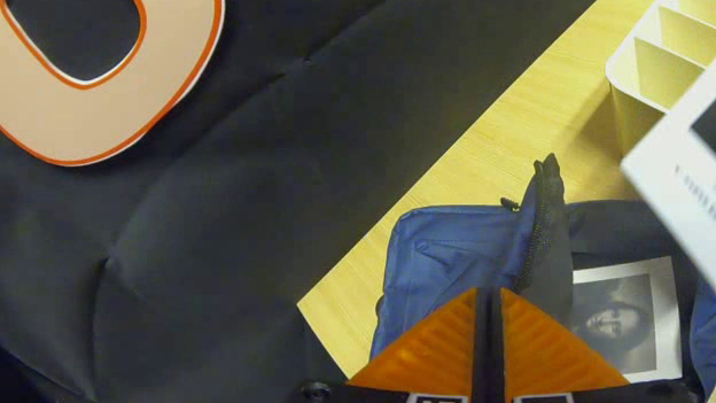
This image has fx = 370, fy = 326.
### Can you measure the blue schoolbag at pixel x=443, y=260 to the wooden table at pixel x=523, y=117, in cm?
32.5 centimeters

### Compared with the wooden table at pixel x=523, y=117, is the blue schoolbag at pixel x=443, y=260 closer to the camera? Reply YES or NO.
YES

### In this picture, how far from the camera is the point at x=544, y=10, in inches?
19.2 inches

